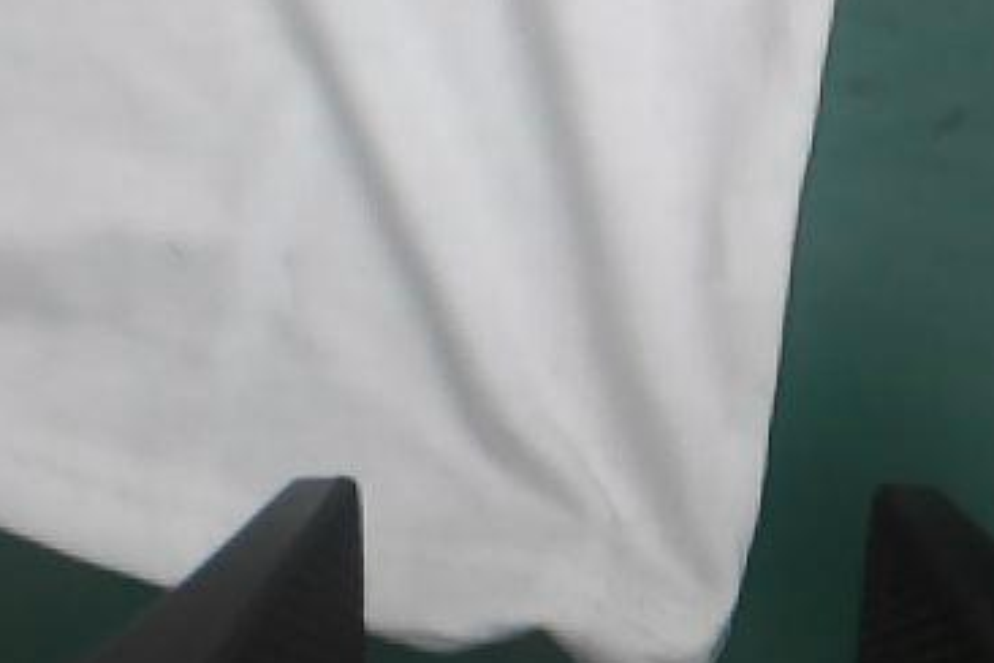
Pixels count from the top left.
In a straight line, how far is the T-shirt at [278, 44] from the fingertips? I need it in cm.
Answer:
18.5 cm from the fingertips.
